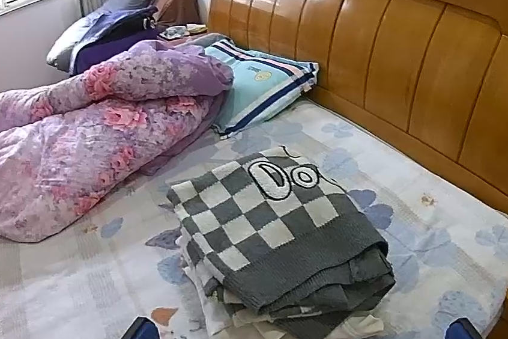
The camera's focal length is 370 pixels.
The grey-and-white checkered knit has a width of 0.275m.
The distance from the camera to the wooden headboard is 0.713m.
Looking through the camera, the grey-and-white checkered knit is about 0.579m away.
